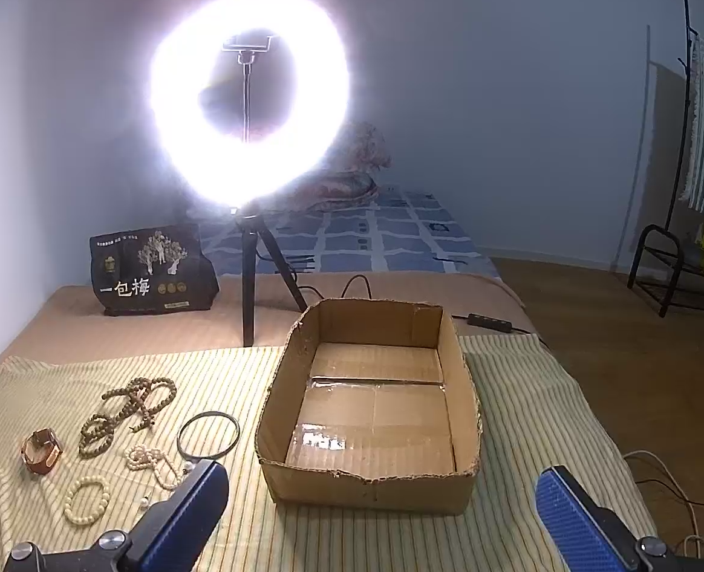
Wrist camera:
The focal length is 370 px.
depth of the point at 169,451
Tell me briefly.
0.317 metres.
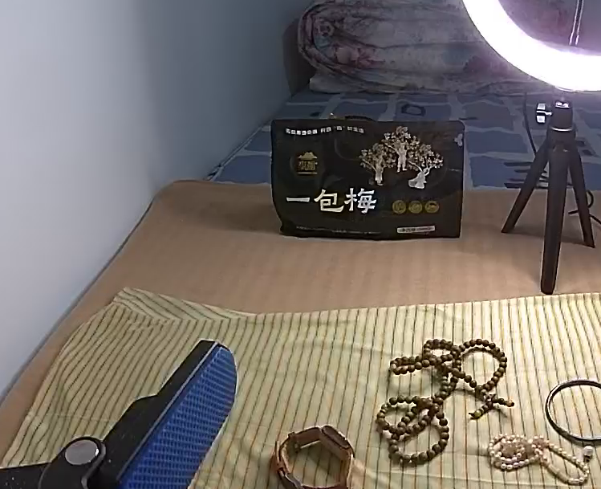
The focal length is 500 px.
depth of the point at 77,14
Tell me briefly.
0.513 metres.
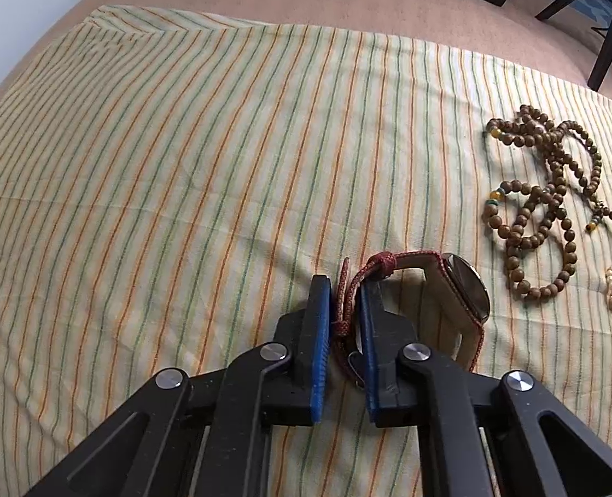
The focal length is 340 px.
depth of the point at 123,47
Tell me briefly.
0.180 metres.
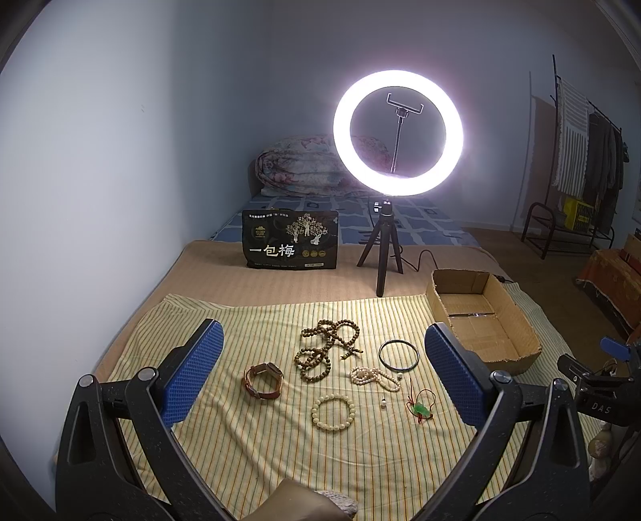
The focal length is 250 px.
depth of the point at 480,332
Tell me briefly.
0.402 metres.
